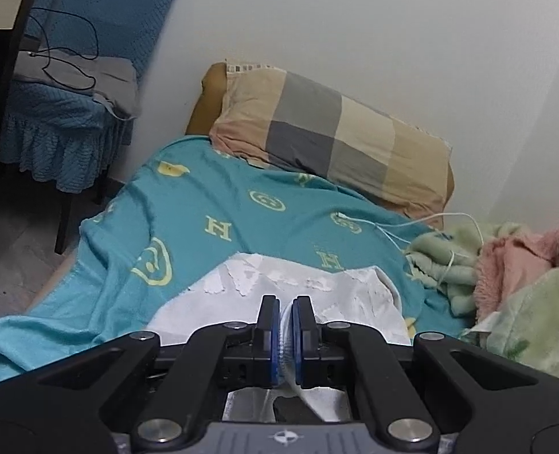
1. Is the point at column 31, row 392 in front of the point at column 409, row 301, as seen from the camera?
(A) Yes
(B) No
(A) Yes
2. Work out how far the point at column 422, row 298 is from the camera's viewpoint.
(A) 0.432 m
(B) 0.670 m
(B) 0.670 m
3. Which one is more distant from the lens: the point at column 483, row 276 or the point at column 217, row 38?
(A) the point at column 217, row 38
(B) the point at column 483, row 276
(A) the point at column 217, row 38
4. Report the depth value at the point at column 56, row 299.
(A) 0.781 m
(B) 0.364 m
(B) 0.364 m
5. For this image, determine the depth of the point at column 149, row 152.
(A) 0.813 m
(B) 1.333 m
(B) 1.333 m
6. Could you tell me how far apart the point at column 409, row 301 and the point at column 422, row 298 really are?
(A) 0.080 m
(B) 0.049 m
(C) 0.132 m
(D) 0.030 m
(D) 0.030 m
